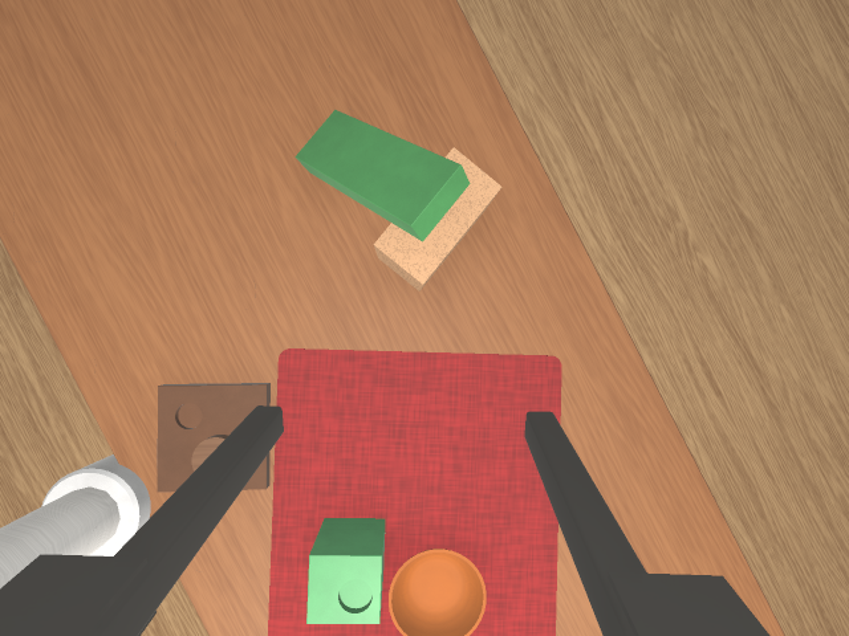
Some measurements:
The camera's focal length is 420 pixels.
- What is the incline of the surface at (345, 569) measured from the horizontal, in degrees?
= 0
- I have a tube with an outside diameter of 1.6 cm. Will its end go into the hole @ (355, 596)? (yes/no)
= yes
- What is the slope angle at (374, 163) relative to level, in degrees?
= 33
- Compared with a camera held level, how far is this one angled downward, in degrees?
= 87
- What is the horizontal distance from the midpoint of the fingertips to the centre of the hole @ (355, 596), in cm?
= 20.2
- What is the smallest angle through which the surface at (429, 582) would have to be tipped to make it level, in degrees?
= 0
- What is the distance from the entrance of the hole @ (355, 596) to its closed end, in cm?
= 0.6
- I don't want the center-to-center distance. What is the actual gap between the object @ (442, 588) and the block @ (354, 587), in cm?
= 0.7
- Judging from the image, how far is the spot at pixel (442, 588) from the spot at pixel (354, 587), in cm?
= 10.8
